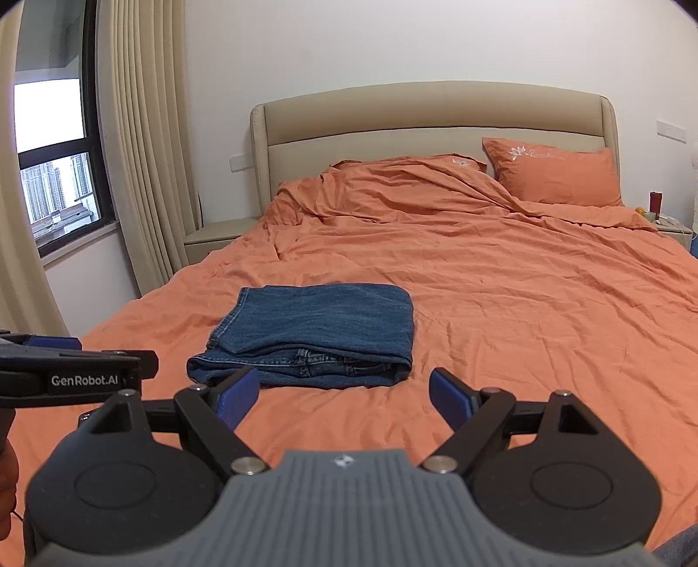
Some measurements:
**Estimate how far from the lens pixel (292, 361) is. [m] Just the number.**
0.42

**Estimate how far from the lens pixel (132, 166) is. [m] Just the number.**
1.16

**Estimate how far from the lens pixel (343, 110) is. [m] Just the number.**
1.40

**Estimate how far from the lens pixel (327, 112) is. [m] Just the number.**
1.42

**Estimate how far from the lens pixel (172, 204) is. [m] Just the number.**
1.47

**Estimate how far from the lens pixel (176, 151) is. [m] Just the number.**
1.52

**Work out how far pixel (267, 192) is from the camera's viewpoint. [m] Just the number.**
1.58

